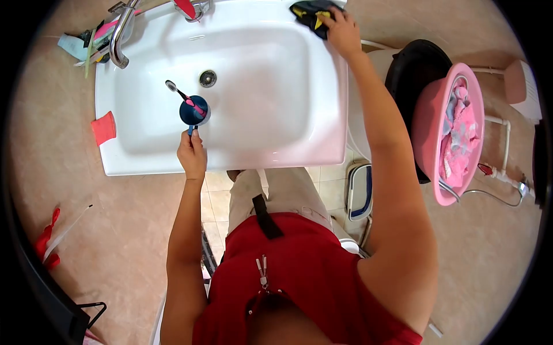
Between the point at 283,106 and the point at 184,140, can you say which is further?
the point at 283,106

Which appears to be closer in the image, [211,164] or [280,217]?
[280,217]

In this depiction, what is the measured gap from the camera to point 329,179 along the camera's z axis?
4.640 feet

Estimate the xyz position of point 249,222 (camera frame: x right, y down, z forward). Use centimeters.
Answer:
(-6.8, 14.8, 42.2)

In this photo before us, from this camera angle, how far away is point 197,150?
38.6cm

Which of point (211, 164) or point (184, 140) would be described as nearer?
point (184, 140)

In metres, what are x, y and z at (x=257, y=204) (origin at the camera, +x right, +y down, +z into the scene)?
(-0.053, 0.112, 0.466)

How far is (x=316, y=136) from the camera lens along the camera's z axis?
1.516ft

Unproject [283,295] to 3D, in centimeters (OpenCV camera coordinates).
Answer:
(0.8, 17.4, 18.3)

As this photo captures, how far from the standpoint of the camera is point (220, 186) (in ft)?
4.252

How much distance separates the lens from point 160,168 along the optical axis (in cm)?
46.9

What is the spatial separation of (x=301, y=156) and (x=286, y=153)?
0.132 ft

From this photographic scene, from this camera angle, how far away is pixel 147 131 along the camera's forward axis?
0.441 meters

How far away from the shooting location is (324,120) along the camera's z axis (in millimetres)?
448

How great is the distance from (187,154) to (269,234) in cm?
25.8

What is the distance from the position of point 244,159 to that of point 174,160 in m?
0.216

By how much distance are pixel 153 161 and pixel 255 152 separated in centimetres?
33.7

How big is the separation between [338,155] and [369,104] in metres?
0.199

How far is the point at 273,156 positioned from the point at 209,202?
3.476 ft

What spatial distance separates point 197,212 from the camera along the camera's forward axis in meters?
0.388

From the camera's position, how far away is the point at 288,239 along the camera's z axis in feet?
1.073
